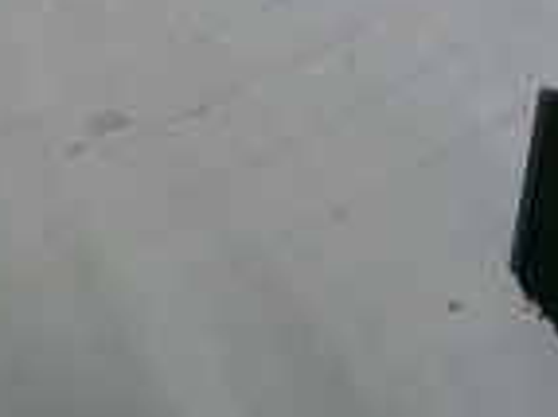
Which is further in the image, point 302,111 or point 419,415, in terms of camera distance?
point 302,111

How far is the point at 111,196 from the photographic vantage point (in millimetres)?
185

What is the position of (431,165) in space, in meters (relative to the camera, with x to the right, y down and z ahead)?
(0.031, -0.010, 0.189)

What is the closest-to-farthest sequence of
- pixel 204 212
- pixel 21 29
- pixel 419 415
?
pixel 419 415, pixel 204 212, pixel 21 29

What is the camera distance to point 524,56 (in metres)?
0.205

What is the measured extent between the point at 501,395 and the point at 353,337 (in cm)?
2.6

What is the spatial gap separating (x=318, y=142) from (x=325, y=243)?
26 millimetres

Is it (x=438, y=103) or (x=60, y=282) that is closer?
(x=60, y=282)

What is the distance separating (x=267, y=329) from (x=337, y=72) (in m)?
0.067

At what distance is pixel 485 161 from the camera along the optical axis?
189 millimetres

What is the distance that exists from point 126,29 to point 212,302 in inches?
3.16

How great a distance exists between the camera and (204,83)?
20.3 centimetres

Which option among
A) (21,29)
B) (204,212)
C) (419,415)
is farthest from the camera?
(21,29)

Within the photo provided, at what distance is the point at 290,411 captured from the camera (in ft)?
0.526

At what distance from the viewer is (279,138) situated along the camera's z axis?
19.4cm

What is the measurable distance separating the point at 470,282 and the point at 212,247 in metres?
0.049

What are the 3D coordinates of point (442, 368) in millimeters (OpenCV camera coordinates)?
(28, 28, 165)

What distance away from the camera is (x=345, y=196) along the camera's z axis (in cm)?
18.5

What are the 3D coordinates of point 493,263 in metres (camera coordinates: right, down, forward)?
(0.039, 0.010, 0.176)

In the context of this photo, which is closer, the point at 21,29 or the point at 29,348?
the point at 29,348

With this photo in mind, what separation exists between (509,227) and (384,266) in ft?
0.084

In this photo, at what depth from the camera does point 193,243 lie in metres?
0.179

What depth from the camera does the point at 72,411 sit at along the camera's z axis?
6.28 inches
